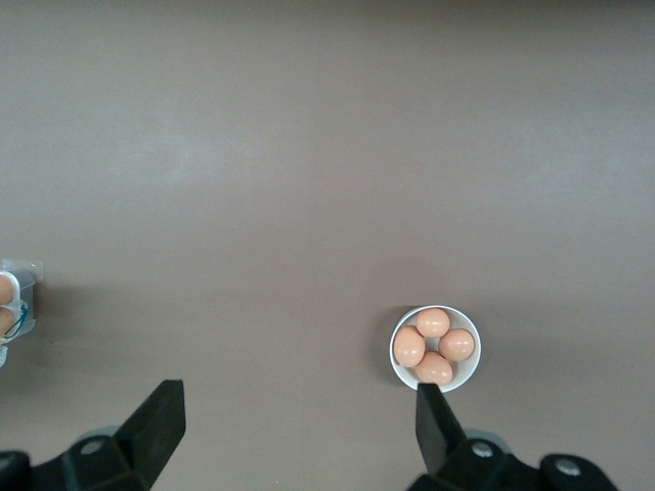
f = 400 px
How far back from the lens is point (x=333, y=199)?
approximately 547 millimeters
distance camera point (x=541, y=91)
approximately 528 millimeters
Estimate the distance between the camera and point (x=114, y=351).
approximately 572 millimeters
Distance of point (x=128, y=283) from the lens?
approximately 562 millimeters
What is the depth value of point (x=90, y=50)?
approximately 532 millimeters
